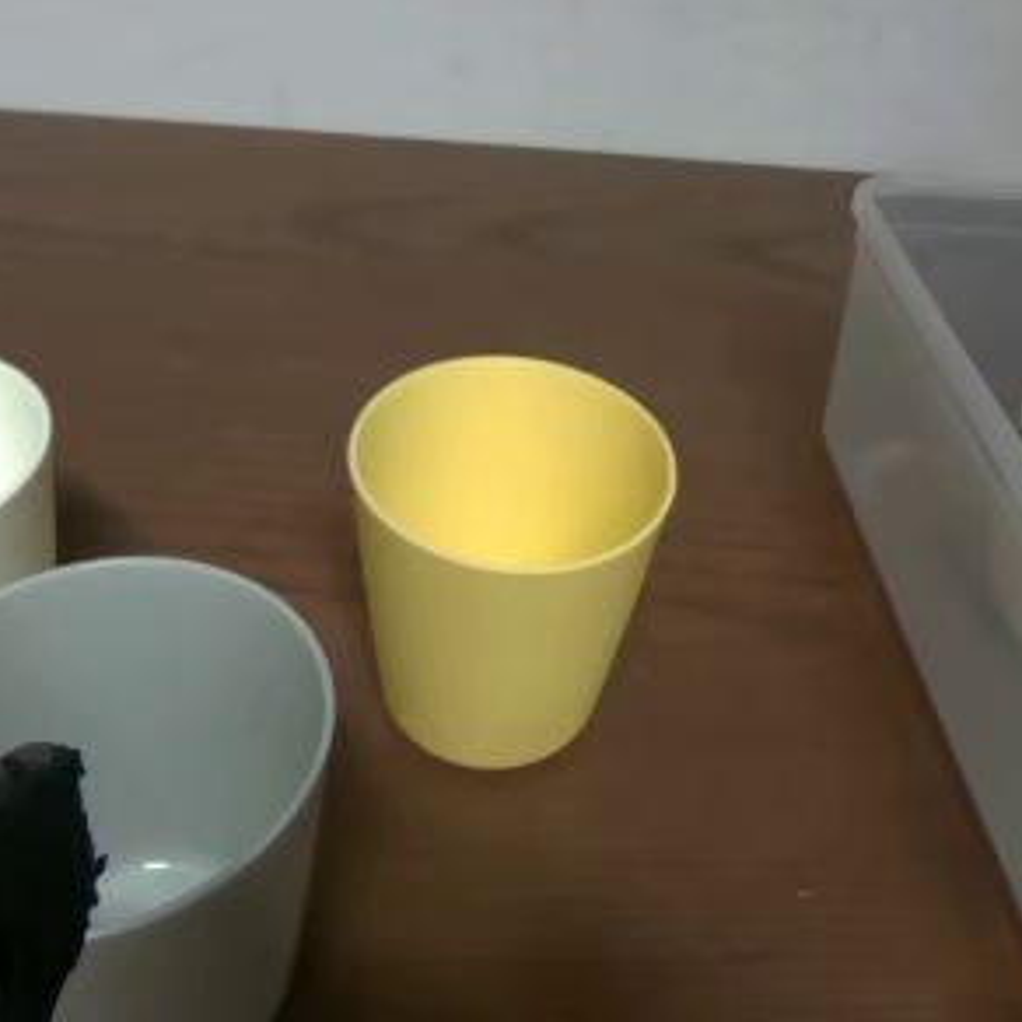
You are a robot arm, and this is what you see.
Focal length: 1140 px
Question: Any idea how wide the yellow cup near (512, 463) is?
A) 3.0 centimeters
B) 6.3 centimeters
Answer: B)

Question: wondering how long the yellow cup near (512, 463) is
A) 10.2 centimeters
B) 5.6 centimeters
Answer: A)

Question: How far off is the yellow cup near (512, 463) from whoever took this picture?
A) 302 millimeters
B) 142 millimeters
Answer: A)

